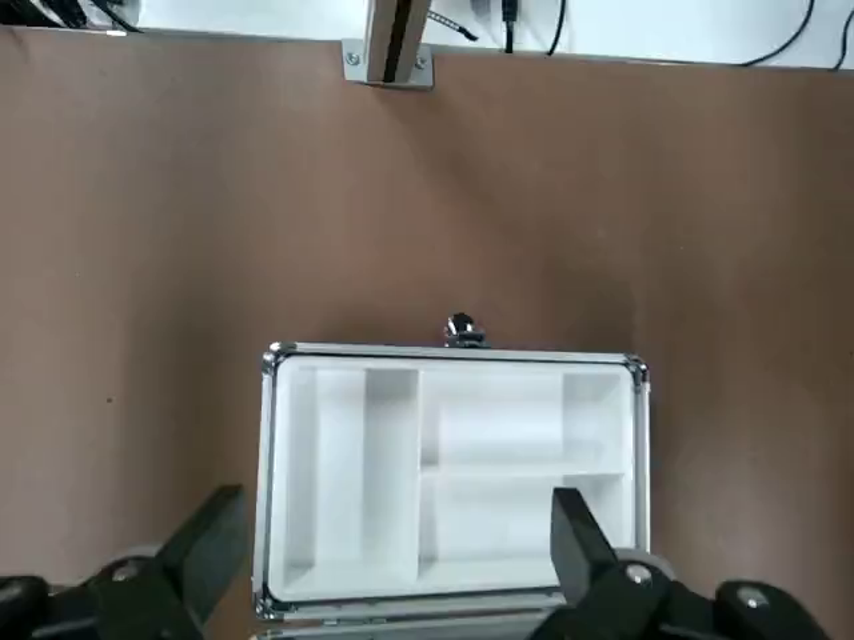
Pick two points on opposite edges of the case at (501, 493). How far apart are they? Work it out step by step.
Actual span ≈ 24.8 cm
Edge pixels: (258, 489), (648, 497)
Span in the image = √((648 - 258)² + (497 - 489)²) = 390 px
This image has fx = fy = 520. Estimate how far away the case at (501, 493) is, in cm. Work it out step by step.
Depth = focal length · actual span / span in the image = 520 · 24.8 / 390 = 33.1 cm
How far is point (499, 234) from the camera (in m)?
0.464
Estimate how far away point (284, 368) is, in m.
0.310
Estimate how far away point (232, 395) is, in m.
0.410
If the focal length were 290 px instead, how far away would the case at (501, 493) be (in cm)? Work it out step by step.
Depth = focal length · actual span / span in the image = 290 · 24.8 / 390 = 18.4 cm
